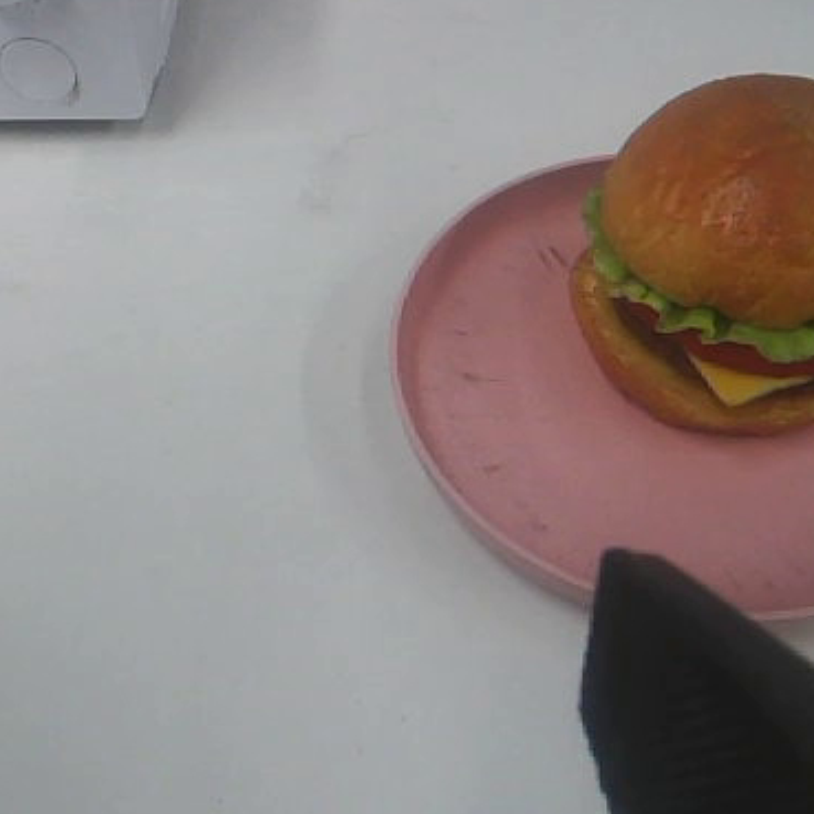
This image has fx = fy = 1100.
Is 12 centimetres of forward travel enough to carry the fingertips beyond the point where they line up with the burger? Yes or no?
no

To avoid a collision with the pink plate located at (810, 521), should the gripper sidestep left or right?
left

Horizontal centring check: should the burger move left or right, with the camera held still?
left

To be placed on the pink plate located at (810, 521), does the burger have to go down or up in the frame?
down

